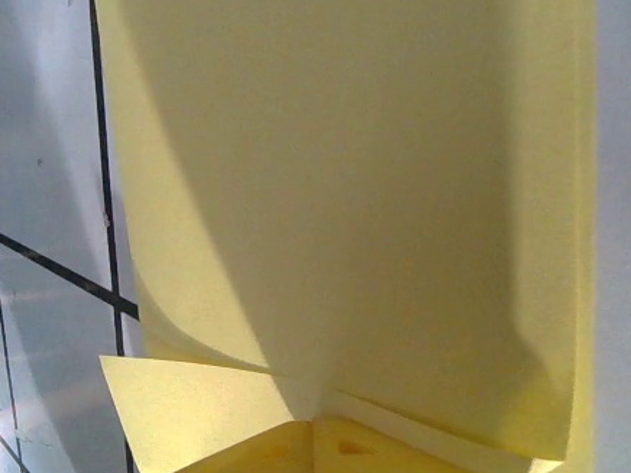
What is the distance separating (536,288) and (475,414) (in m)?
0.020

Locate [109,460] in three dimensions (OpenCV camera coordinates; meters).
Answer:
(-0.060, 0.066, 0.164)

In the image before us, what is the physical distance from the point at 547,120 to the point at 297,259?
0.146 feet

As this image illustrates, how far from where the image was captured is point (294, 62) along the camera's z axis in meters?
0.085

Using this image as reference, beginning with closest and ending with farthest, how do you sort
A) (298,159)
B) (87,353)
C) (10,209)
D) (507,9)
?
(507,9) < (298,159) < (87,353) < (10,209)

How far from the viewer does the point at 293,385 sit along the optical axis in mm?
97

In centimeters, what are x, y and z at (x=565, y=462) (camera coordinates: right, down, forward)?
(2.9, 2.6, 6.6)

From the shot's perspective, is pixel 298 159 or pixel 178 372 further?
pixel 178 372

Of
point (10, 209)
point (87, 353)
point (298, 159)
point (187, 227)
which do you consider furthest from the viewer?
point (10, 209)

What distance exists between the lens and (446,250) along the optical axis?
7.2 centimetres

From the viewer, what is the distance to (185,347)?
4.72 inches

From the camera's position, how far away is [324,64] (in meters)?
0.081

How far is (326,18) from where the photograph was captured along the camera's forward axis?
0.261 ft

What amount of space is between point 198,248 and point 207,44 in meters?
0.038

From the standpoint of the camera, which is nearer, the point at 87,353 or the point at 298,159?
the point at 298,159

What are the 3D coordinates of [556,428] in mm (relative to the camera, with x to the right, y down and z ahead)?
(28, 22, 66)

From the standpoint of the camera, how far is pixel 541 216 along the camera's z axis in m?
0.063

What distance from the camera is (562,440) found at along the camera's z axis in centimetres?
6.6

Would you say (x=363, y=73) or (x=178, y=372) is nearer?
(x=363, y=73)

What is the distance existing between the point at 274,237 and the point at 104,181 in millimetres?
61

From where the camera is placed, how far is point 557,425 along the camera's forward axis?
6.6cm

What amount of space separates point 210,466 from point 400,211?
42mm

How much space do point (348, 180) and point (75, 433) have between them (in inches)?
5.77
